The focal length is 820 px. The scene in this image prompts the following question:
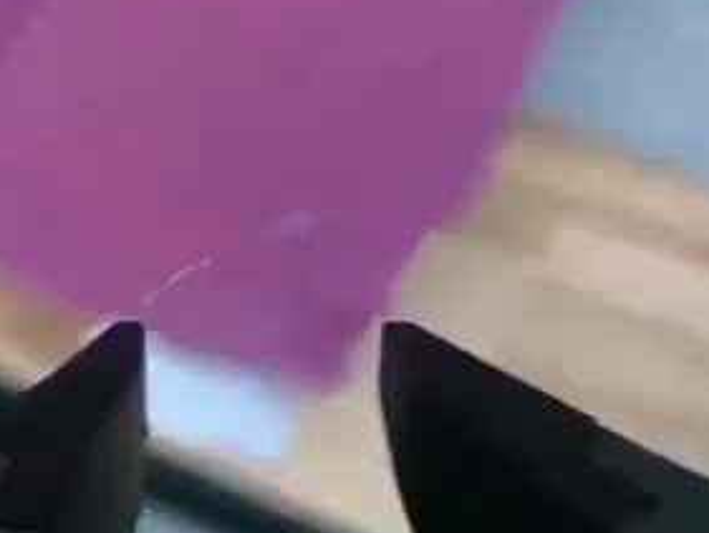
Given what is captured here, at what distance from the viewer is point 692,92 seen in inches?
7.16

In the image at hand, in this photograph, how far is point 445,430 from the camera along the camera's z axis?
9.0 centimetres

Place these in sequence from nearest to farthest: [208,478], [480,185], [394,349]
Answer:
[394,349] → [480,185] → [208,478]

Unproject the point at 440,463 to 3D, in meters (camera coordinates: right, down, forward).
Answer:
(0.008, 0.021, 0.092)

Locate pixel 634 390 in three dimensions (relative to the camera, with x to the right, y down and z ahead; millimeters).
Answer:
(60, 27, 198)

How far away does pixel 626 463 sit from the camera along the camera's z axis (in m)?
0.074

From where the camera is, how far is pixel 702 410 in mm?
198

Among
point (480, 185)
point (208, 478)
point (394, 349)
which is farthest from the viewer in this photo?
point (208, 478)

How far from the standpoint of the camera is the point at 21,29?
183 mm

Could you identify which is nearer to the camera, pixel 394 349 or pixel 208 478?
pixel 394 349

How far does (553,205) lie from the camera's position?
189 millimetres

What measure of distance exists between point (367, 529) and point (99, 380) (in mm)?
145

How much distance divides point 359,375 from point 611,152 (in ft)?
0.244

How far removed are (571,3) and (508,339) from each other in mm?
74

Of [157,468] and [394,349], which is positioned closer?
[394,349]

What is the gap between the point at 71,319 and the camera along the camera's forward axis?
205 millimetres

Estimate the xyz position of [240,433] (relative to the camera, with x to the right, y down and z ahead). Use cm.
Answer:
(-2.9, 4.2, 20.8)

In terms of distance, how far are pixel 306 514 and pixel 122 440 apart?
141 millimetres

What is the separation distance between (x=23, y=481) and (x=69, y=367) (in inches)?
1.00

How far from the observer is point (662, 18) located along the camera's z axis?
0.179 metres

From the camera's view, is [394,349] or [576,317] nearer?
[394,349]

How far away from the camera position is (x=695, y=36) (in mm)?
179
